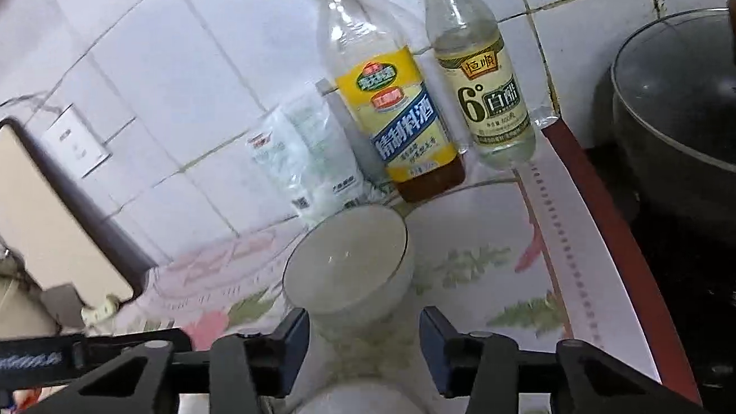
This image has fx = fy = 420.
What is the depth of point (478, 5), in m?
0.320
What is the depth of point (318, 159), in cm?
44.6
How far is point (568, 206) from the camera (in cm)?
33.9
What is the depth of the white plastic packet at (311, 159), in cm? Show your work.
Physical span: about 9.4 cm
Edge pixels: (273, 182), (346, 139)
Span in the image = sqrt((346 - 273)^2 + (182 - 139)^2) = 85 px
Depth = focal length * physical span / span in the image = 420 * 9.4 / 85 = 46.4 cm
